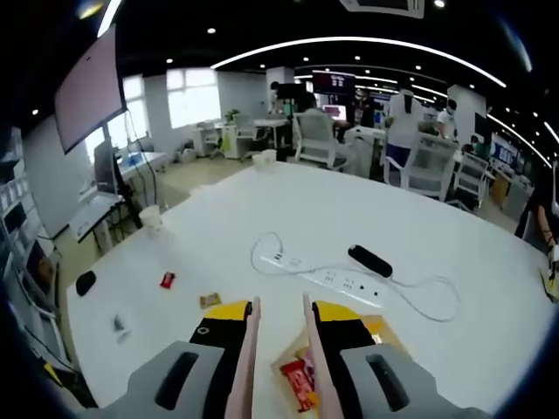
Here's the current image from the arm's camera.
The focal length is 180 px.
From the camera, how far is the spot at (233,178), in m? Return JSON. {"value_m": 0.846}
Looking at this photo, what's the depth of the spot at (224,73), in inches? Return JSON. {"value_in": 167.9}
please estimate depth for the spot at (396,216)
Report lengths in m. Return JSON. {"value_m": 0.538}
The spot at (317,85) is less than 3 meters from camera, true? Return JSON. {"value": true}
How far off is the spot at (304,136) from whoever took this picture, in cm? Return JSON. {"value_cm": 190.7}
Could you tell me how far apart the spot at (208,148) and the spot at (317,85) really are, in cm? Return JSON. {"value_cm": 318.2}
